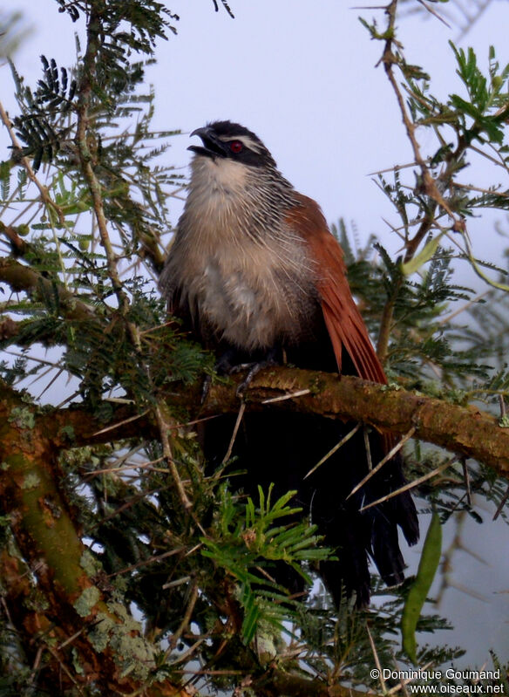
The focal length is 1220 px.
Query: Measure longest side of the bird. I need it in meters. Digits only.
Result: 0.370
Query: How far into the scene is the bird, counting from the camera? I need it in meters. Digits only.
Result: 0.889
